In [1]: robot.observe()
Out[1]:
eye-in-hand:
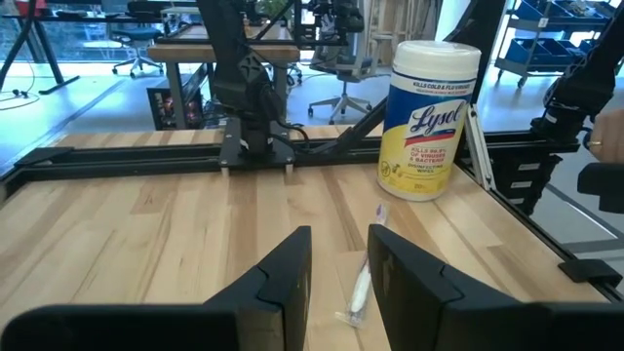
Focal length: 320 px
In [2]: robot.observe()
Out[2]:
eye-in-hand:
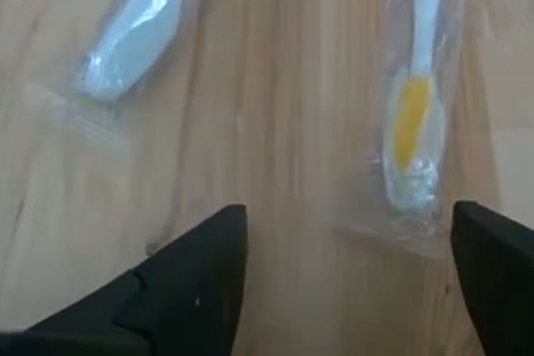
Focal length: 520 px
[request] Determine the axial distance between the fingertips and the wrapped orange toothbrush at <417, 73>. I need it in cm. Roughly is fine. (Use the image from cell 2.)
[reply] 4 centimeters
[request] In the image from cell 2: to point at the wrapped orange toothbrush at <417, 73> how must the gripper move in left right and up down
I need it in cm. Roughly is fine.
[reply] Right: 2 centimeters, then up: 2 centimeters
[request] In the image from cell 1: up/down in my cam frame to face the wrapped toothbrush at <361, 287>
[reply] Down
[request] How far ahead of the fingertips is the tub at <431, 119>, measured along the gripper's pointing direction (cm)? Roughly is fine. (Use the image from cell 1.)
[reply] 31 centimeters
